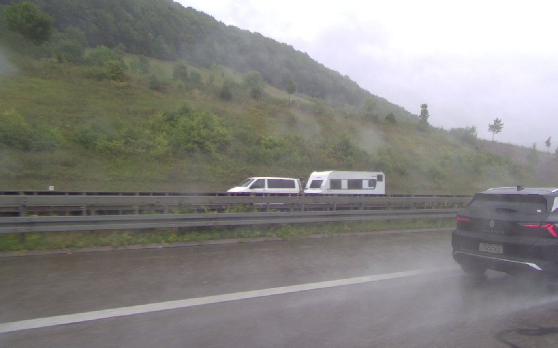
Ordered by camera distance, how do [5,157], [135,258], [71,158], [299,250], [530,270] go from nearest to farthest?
1. [530,270]
2. [135,258]
3. [299,250]
4. [5,157]
5. [71,158]

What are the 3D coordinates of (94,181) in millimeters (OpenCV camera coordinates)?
(-13607, 544, 29255)

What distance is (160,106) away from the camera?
139ft

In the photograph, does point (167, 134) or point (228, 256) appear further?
point (167, 134)

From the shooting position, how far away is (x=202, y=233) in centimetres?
1004

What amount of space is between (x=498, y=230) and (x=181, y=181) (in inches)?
1179

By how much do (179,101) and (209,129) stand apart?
5.27 meters

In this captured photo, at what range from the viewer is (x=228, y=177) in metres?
34.9

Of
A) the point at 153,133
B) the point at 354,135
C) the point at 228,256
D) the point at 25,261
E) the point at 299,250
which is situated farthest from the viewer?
the point at 354,135

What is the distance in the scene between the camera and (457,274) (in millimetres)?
4485

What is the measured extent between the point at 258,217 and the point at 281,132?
36670 mm

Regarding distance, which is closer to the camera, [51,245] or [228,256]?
[51,245]

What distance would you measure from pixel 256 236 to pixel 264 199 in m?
1.06

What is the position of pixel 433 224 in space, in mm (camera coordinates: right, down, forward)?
(1994, 619, 4923)

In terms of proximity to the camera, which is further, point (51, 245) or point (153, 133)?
point (153, 133)

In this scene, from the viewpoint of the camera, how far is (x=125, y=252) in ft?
29.9

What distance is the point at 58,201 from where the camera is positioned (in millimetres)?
8661

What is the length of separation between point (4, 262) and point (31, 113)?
33648 millimetres

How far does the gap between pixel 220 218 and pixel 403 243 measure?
607 cm

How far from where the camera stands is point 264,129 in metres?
50.5

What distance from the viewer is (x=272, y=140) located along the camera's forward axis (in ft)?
142

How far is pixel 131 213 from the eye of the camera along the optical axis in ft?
30.9

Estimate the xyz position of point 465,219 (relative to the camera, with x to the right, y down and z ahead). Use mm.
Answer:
(2319, 546, 4744)
